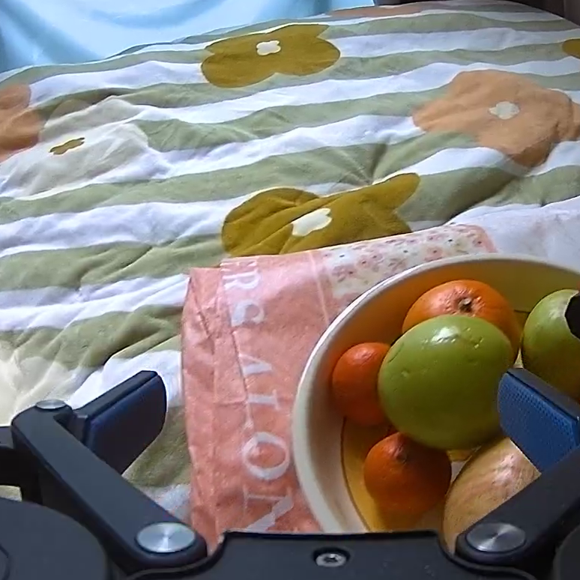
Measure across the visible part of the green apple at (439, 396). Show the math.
Actual span: about 5.2 cm
Edge pixels: (429, 445), (457, 314)
Span in pixels = sqrt((457 - 429)^2 + (445 - 314)^2) = 134 px
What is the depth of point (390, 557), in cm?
5.7
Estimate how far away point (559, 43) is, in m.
1.079
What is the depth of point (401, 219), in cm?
65.7
